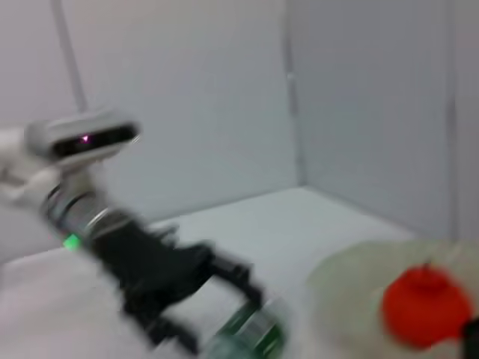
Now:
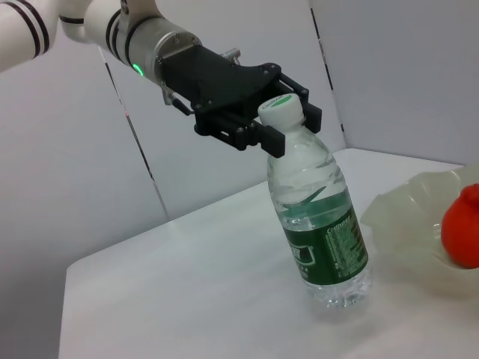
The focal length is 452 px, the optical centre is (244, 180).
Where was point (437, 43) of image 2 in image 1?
[403, 112]
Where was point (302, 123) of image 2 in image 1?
moved
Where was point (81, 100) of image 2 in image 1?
[43, 98]
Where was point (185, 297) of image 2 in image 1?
[122, 328]
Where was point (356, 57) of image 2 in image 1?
[326, 104]
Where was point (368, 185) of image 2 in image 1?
[318, 232]
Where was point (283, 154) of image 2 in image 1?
moved
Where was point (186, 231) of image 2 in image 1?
hidden
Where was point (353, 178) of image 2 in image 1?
[305, 220]
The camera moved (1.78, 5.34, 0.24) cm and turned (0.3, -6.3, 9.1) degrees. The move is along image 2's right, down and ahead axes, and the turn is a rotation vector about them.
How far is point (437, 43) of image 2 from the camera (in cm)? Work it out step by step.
Match in image 1: (403, 112)
Lens distortion: small
With the camera's turn undone = (403, 112) rotated by (-0.3, 6.3, -9.1) degrees = (448, 82)
Shift in y = 82 − 43 = 39 px
Pixels from centre = 82 − 180 = -98 px
Depth = (focal length × move down − pixels from centre × move ahead) ÷ shift = (452 × 5.34 − (-98) × 0.24) ÷ 39 = (2413.68 − (-23.52)) ÷ 39 = 2437.2 ÷ 39 = 62.5 cm
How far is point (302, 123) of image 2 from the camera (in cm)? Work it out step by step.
Match in image 1: it moved, so can't triangulate
Depth ≈ 36.0 cm
